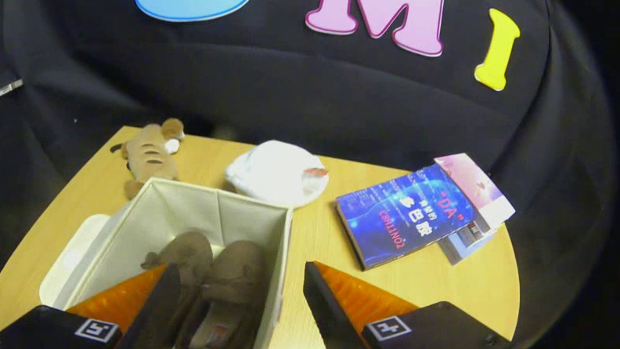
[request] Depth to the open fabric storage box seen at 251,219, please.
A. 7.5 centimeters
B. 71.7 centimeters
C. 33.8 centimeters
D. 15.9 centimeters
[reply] C
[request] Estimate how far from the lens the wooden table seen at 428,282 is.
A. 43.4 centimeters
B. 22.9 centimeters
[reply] A
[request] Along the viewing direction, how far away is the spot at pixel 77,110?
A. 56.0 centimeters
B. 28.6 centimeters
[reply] A
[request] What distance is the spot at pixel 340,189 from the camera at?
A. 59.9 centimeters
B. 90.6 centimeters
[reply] A
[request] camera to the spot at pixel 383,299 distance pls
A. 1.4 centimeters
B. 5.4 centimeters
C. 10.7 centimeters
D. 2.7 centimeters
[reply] C
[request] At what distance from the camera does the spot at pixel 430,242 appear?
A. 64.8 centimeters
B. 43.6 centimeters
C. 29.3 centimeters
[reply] B
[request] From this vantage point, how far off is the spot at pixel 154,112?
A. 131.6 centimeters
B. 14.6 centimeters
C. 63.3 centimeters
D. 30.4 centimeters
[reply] C
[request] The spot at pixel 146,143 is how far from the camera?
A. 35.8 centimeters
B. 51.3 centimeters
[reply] B
